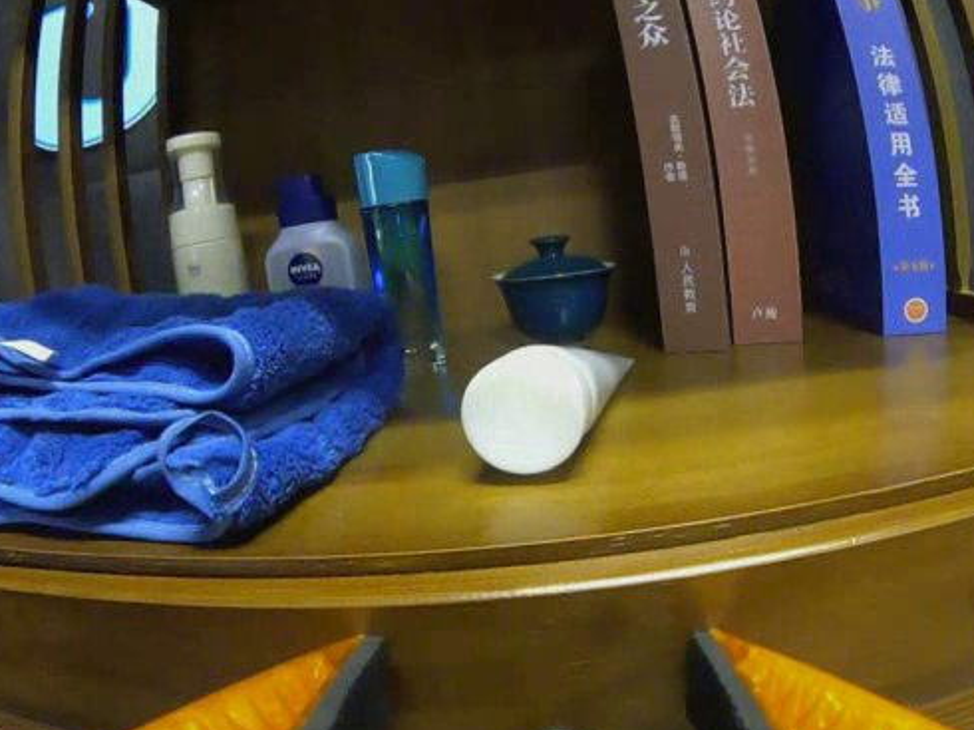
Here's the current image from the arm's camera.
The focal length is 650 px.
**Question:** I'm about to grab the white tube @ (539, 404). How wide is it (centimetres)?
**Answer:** Around 3.7 centimetres.

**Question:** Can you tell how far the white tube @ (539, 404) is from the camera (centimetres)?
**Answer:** Around 18.8 centimetres.

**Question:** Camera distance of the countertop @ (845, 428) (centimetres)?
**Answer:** Around 19.1 centimetres.

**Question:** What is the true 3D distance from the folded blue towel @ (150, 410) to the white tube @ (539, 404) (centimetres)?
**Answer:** Around 12.4 centimetres.

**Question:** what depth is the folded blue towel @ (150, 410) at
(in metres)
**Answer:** Around 0.181 metres.

